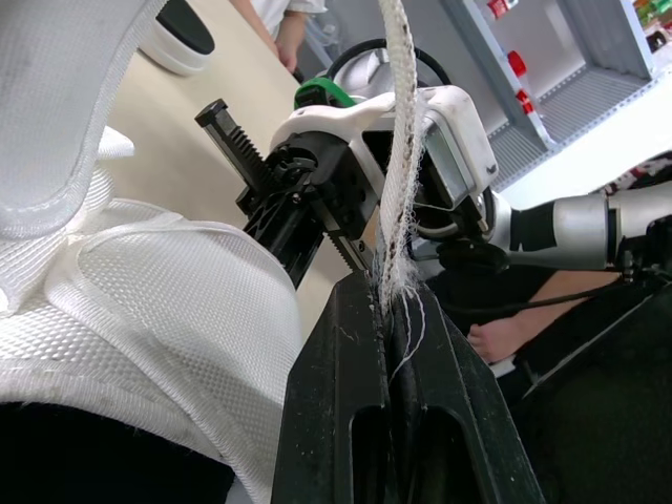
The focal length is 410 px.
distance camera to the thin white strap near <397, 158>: 7.4 centimeters
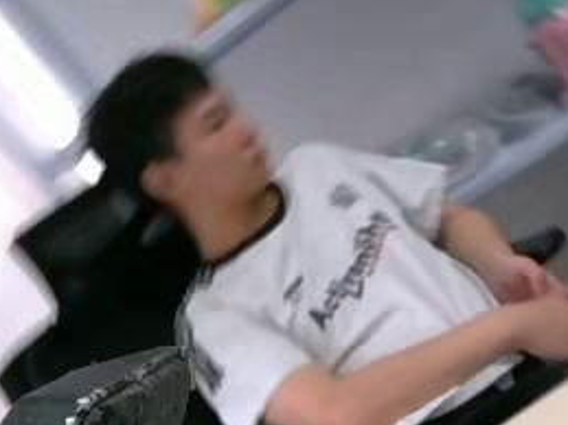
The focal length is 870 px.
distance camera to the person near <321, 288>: 115.6 centimeters
